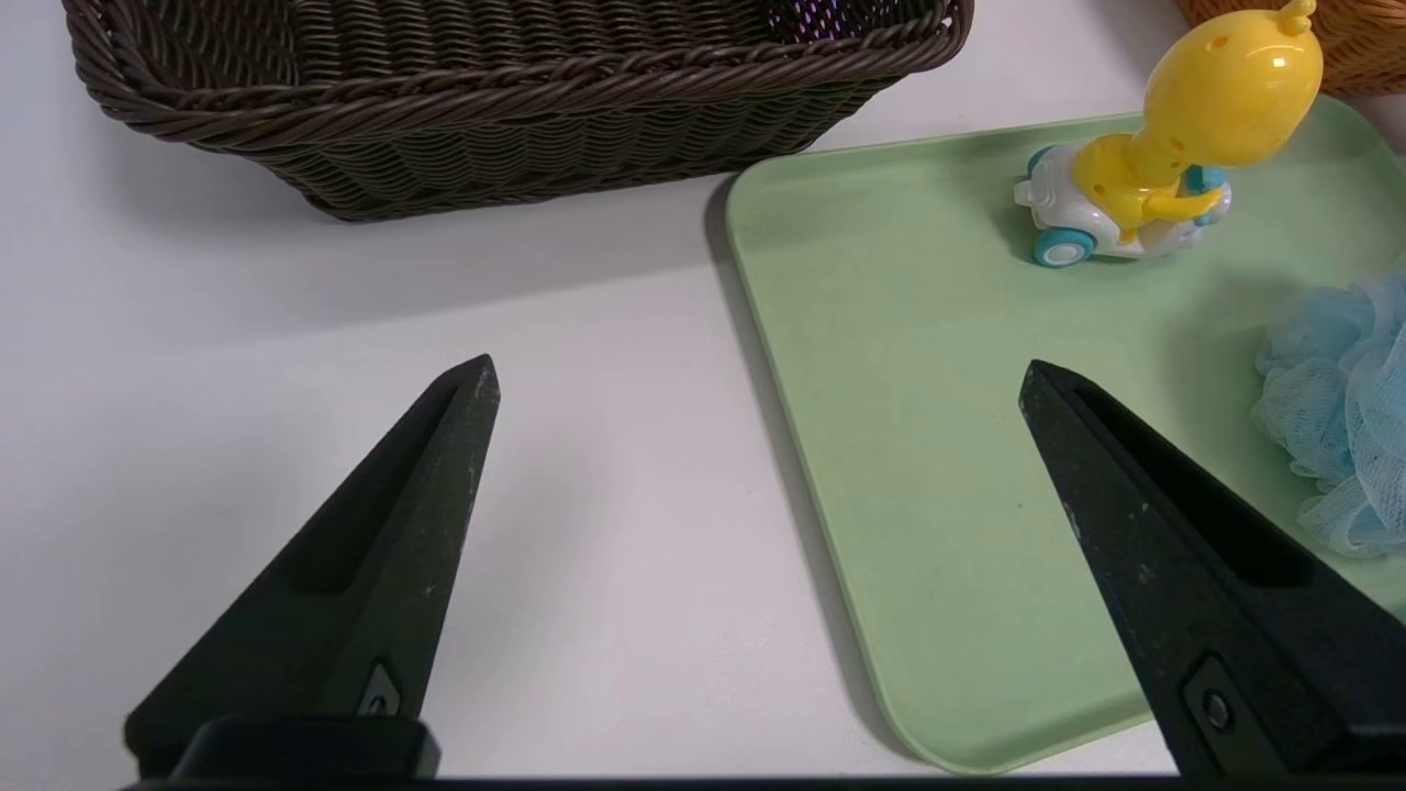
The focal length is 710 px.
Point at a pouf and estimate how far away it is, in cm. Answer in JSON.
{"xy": [1340, 408], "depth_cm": 28.4}
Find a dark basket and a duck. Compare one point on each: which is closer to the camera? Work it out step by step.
Dark basket: pixel (495, 111), depth ≈ 22.5 cm
Duck: pixel (1164, 165), depth ≈ 28.9 cm
Compare the depths: 22.5 < 28.9
Closer: dark basket
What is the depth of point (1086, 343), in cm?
33.0
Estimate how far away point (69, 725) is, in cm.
22.8
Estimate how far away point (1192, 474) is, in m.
0.09
